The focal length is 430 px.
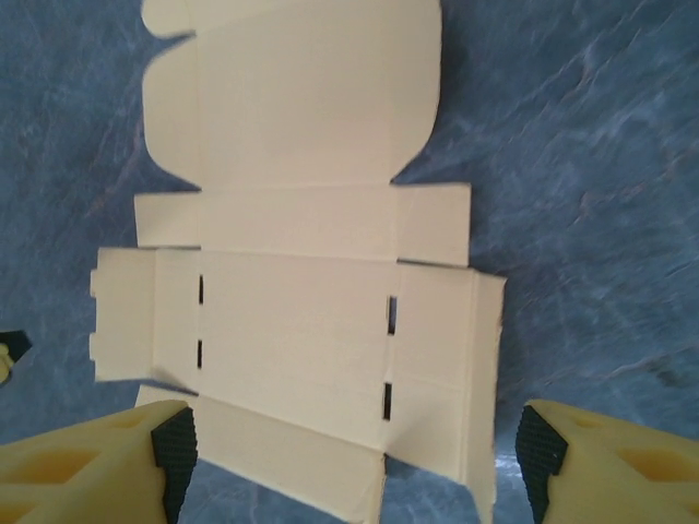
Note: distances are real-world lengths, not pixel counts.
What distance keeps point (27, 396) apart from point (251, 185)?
15.57 inches

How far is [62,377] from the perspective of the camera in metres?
0.412

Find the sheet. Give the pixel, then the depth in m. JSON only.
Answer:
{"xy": [296, 295], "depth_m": 0.254}

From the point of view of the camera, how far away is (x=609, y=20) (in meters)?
0.164

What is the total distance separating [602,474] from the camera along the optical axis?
0.206 ft

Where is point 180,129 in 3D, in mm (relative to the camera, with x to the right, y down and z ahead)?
(-119, -89, 292)

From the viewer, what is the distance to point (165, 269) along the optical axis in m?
0.315

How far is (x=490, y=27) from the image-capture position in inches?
7.32

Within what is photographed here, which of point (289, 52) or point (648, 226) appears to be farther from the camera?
point (289, 52)

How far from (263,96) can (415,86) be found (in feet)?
0.318

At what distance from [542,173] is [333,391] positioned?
15.6 centimetres

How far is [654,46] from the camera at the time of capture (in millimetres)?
158

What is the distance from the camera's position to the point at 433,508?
0.731 feet

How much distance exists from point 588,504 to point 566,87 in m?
0.161

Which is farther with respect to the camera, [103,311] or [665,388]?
[103,311]

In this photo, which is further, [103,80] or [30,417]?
[30,417]

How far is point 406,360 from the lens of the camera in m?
0.218

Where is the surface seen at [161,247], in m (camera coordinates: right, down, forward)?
(-0.143, -0.008, 0.315)
